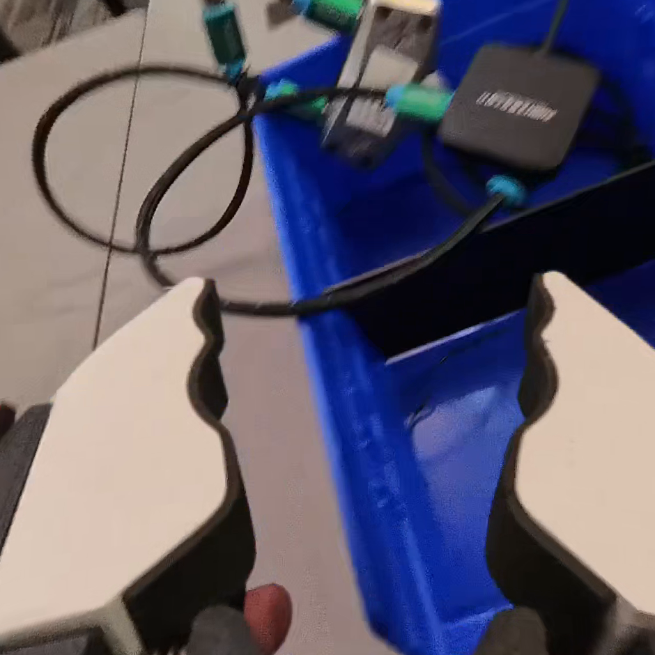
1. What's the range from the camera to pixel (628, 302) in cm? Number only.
27.7
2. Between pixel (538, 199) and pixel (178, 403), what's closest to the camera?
pixel (178, 403)
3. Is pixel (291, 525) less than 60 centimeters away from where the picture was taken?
yes
